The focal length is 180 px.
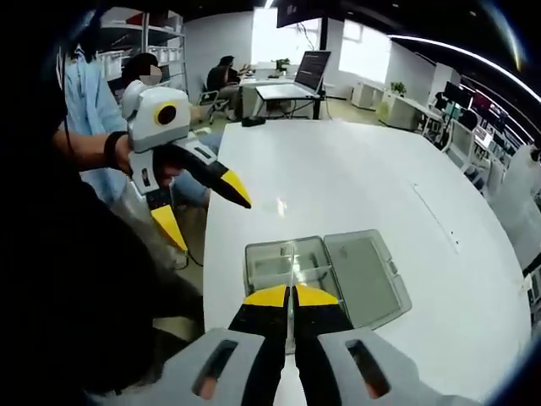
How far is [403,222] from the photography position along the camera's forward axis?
1.172ft

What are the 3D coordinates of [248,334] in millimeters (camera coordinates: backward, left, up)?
(-54, 13, -48)

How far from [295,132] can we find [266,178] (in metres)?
0.32

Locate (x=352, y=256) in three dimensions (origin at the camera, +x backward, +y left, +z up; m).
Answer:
(-0.272, -0.112, -0.084)

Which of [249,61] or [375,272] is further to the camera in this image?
[249,61]

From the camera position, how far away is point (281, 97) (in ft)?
2.27

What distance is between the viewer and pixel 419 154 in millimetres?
654

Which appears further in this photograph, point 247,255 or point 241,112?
point 241,112

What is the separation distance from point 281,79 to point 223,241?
8.842 feet

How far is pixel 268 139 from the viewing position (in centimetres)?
59.3

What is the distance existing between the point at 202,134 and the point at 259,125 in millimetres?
575

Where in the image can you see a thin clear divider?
(292, 258)

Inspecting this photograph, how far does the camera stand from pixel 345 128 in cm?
73.2

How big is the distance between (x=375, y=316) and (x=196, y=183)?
822 millimetres

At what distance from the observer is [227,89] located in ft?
8.36

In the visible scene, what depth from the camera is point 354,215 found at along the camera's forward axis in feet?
1.20

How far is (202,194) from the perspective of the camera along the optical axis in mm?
755

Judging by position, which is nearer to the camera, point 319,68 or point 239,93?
point 319,68

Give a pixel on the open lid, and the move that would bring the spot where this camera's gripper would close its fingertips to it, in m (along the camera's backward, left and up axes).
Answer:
[365,272], offset (-0.127, -0.122, -0.053)
